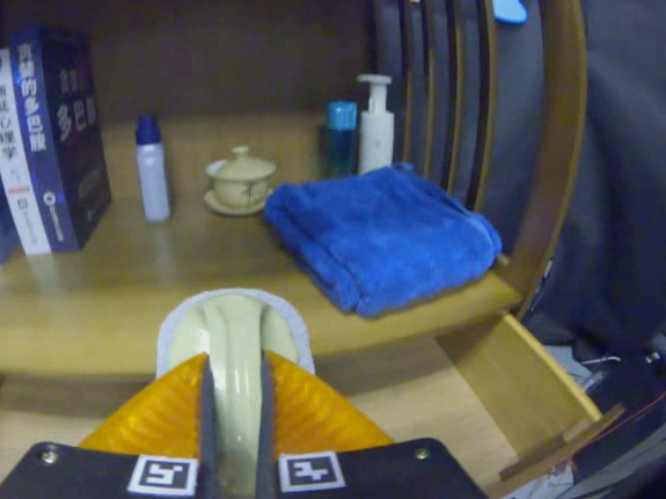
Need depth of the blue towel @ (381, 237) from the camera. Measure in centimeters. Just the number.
29.2
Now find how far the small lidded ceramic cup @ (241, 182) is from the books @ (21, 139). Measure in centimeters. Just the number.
23.9
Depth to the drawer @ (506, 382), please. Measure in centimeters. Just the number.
30.6
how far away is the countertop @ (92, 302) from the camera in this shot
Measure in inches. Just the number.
10.4
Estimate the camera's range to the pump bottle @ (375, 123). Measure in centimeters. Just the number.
44.8
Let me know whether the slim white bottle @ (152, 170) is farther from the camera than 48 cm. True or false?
False.
